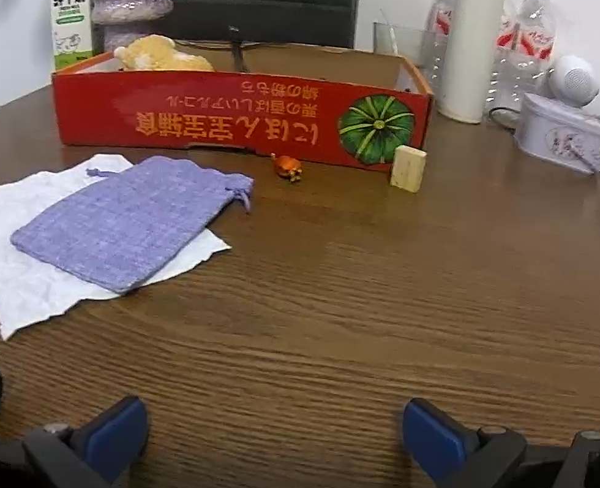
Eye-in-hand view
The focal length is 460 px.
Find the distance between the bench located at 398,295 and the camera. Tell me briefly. I'd estimate 22.5 cm.
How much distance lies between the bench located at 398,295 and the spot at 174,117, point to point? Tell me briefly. Around 23.7 cm, point to point.
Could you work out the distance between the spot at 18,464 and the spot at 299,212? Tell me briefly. 23.6 cm
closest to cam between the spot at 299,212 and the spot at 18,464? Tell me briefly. The spot at 18,464 is nearer the lens.
